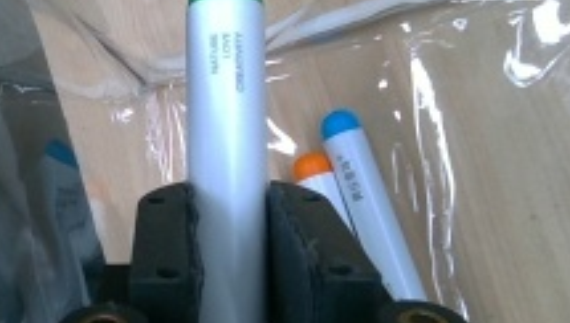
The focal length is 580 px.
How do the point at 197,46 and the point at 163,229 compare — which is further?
the point at 197,46

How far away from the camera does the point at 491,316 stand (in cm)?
21.8

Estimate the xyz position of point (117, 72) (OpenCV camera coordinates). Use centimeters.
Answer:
(-7.3, -3.9, 24.6)

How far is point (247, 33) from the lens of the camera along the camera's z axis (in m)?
0.118

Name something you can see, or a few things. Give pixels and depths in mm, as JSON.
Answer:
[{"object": "green-capped marker", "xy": [229, 178], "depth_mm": 108}]

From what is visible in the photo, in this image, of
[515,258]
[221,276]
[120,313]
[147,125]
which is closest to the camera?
[120,313]

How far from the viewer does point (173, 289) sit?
7.5cm

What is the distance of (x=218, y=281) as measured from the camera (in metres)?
0.102

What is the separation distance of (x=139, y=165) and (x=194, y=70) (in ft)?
0.425

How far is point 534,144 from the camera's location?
0.225m

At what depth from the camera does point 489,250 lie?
0.221 meters

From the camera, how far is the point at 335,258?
0.271 feet

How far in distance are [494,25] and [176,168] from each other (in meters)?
0.133

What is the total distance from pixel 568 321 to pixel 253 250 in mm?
155

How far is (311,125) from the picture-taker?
0.234 m

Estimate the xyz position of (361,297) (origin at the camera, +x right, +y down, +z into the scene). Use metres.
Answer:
(0.010, 0.018, 0.078)

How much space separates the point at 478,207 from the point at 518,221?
0.014m

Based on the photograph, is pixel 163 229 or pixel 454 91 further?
pixel 454 91
